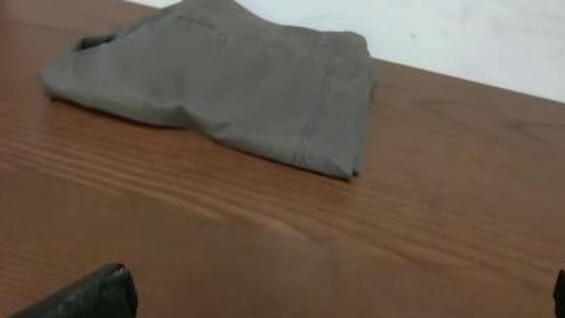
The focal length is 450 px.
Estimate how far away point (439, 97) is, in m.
0.548
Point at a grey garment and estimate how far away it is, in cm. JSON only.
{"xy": [211, 70], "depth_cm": 41.0}
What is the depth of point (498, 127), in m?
0.515
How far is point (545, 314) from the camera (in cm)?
30.4
